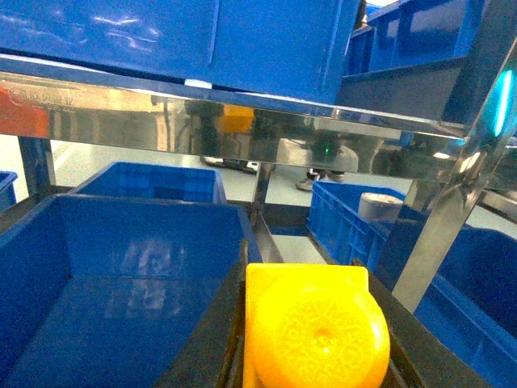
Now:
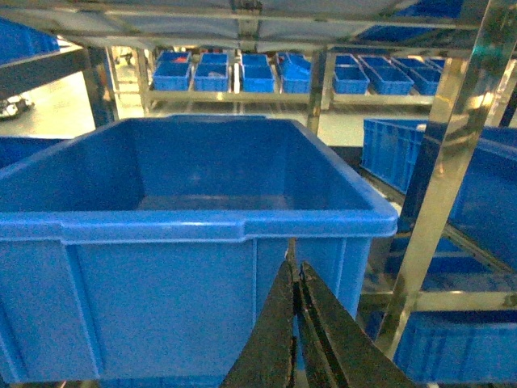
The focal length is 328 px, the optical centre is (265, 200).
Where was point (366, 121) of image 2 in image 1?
[314, 185]
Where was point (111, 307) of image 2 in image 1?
out of view
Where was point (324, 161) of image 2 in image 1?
hidden
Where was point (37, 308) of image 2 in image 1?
out of view
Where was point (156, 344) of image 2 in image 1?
out of view
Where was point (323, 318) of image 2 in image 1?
on the gripper
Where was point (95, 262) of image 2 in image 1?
out of view
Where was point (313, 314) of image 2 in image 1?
on the gripper
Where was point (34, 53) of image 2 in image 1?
out of view
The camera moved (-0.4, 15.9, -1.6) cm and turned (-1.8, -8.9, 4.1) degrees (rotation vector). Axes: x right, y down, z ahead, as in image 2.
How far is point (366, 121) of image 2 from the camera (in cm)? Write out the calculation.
Match in image 1: (314, 185)
Lens distortion: small
With the camera's turn undone = (314, 185) rotated by (1.8, 8.9, -4.1) degrees = (366, 168)
Shift in y = 168 − 121 = 47 px
Pixels from centre = 168 − 200 = -32 px
Depth = (focal length × move down − pixels from centre × move ahead) / shift = (328 × 15.9 − (-32) × (-1.6)) / 47 = (5215.2 − 51.2) / 47 = 5164 / 47 = 109.9 cm
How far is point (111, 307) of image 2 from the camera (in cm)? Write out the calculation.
Match in image 1: out of view, so can't triangulate
Depth by eye ≈ 25.6 cm
